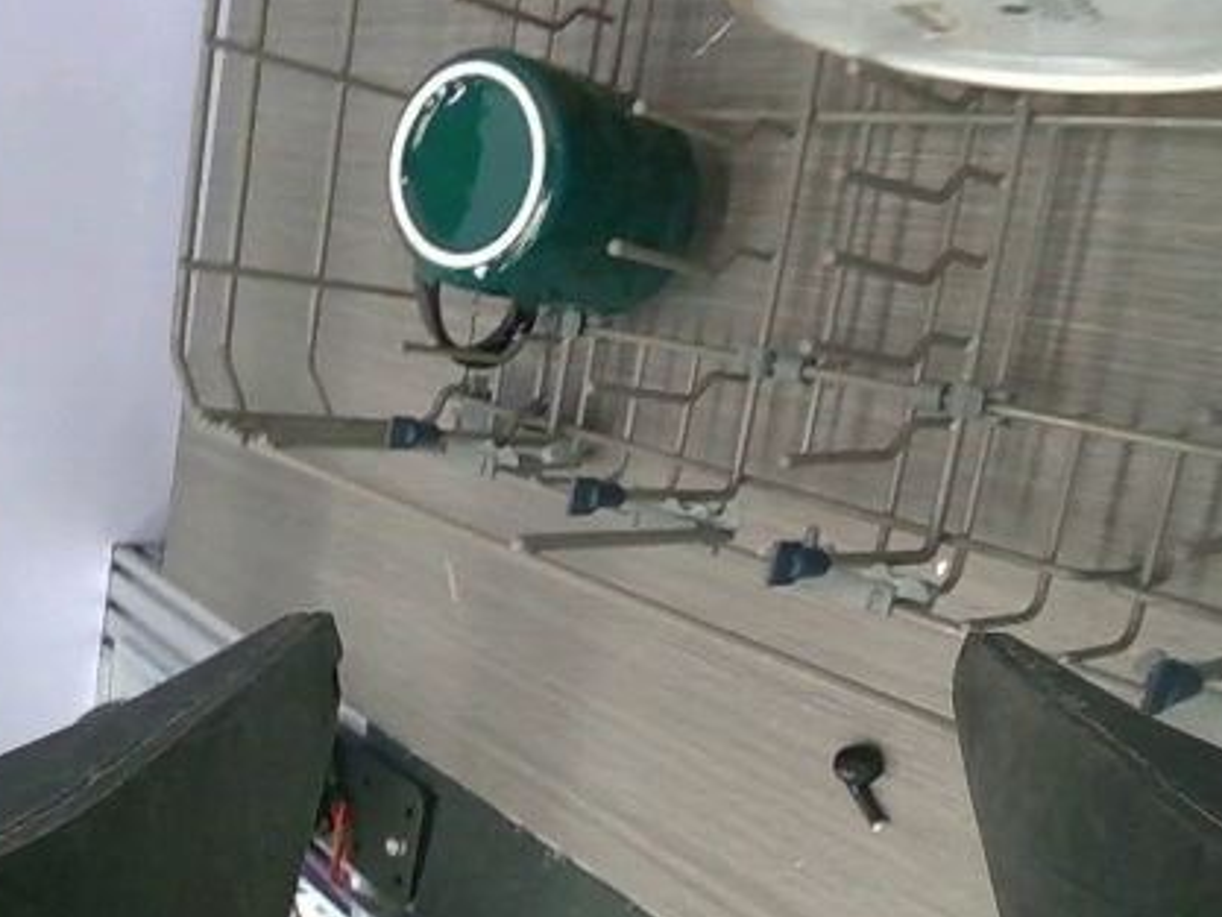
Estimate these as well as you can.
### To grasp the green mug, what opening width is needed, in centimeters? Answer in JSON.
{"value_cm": 11.0}

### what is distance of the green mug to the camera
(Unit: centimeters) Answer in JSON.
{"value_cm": 37.7}

